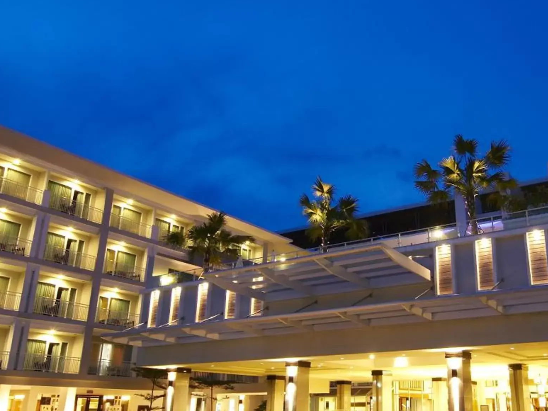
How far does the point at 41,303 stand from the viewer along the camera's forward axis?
136ft

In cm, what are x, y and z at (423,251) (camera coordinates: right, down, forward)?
(641, 197, 2460)

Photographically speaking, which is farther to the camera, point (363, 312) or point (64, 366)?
point (64, 366)

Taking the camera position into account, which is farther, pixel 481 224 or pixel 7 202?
pixel 7 202

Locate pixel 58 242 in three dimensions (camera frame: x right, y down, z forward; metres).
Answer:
(-14.50, 2.57, 43.69)

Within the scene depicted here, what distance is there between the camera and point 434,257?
23.9 metres

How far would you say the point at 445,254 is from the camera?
23.6 metres

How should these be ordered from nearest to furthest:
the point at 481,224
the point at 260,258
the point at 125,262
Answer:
the point at 481,224 < the point at 260,258 < the point at 125,262

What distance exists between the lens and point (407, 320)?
24.8 m

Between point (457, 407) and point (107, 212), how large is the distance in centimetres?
3025

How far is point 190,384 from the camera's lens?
1761 inches

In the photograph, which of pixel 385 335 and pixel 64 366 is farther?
pixel 64 366

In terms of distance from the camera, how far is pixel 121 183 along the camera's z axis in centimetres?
4651

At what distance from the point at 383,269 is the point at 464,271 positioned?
3.30 metres

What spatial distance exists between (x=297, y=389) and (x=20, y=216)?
22715 millimetres

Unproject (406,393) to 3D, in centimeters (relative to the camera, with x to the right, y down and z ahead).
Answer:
(1112, 1579, 4830)

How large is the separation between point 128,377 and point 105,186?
13862 millimetres

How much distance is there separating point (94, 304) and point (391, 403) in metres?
22.6

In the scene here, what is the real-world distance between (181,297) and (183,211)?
61.1 feet

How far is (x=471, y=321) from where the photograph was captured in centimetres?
2316

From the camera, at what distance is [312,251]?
30.6m

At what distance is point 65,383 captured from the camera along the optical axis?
132 feet

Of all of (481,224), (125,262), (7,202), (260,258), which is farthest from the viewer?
(125,262)
